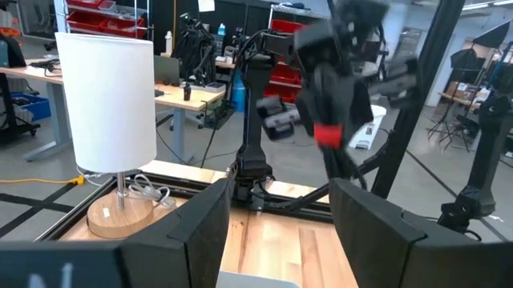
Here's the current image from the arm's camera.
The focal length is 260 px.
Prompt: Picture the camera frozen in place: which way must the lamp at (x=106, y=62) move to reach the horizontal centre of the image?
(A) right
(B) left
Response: (A) right

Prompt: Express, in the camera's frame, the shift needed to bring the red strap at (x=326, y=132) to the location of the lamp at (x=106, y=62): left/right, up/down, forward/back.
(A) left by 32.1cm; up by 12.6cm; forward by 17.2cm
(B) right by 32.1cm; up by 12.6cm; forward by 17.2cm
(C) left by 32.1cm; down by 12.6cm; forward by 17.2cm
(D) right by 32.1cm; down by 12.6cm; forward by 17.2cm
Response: (A) left by 32.1cm; up by 12.6cm; forward by 17.2cm

